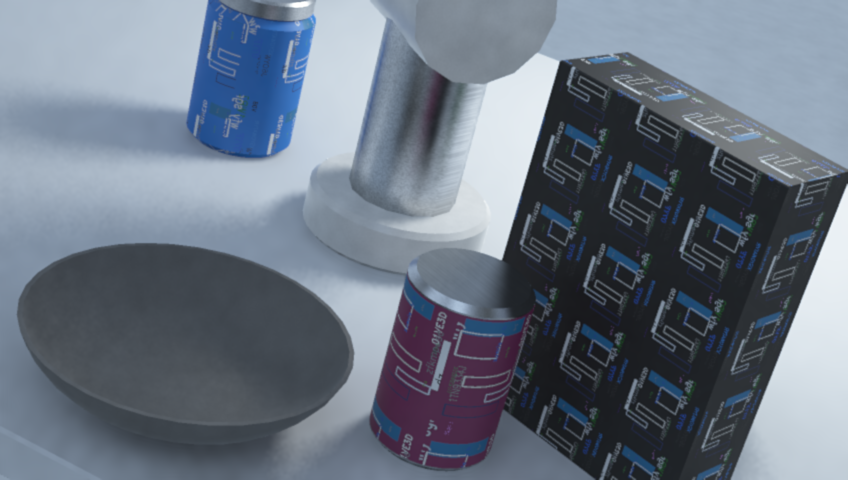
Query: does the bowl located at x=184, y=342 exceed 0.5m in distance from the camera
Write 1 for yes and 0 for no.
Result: 1
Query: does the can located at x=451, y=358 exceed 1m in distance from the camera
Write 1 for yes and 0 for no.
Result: 0
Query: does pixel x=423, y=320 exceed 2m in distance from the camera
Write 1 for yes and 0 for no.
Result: 0
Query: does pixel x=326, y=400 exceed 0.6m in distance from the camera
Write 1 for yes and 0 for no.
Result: 1
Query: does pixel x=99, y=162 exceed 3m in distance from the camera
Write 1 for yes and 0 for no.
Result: 0
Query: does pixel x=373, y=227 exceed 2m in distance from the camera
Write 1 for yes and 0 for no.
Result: 0
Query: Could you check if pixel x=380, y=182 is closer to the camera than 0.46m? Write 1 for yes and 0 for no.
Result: 0
